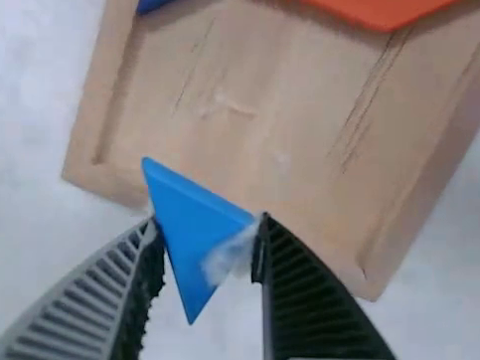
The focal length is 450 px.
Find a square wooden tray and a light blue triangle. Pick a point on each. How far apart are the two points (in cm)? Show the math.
Square wooden tray: pixel (327, 123), depth ≈ 14.4 cm
Light blue triangle: pixel (217, 222), depth ≈ 12.5 cm
Difference in the image plane ≈ 4.6 cm
Depth difference = 14.4 - 12.5 = 1.9 cm
Straight-line distance = √(difference in the image plane² + depth difference²) = √(4.6² + 1.9²) = 5.0 cm
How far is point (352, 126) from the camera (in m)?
0.144
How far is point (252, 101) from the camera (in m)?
0.143
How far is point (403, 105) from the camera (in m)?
0.140
